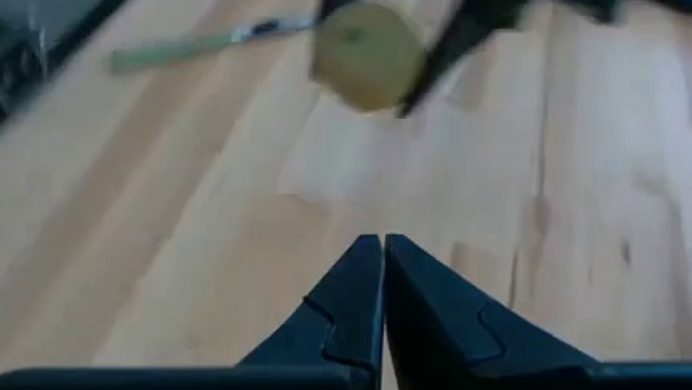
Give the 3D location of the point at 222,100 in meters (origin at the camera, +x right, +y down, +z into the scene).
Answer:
(-0.095, -0.073, 0.400)

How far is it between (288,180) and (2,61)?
7.84 inches

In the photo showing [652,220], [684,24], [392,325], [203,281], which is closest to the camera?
[392,325]

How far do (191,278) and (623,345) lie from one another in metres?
0.28

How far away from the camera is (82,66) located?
0.39 meters

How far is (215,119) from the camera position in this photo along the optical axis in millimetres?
389

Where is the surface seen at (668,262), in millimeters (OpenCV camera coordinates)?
(241, 50, 392)

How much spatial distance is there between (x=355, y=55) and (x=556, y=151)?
0.894 feet

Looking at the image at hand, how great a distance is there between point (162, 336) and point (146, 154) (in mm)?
129

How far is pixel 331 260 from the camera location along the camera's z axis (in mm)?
343

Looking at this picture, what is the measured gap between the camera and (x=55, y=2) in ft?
1.41

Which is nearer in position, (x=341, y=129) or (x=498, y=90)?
(x=341, y=129)

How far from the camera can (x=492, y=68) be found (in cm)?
47.9

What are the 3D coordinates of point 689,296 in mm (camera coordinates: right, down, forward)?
(248, 73, 379)

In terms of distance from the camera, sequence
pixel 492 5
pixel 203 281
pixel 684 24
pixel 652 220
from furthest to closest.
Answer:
pixel 684 24, pixel 652 220, pixel 203 281, pixel 492 5

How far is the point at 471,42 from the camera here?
244 mm

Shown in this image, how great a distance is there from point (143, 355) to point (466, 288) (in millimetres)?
259

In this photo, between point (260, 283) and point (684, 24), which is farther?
point (684, 24)

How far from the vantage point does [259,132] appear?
390 millimetres

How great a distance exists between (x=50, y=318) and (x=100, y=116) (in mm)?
149

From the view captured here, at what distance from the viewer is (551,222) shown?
393mm

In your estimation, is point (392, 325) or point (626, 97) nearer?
point (392, 325)

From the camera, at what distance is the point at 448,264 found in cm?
35.8
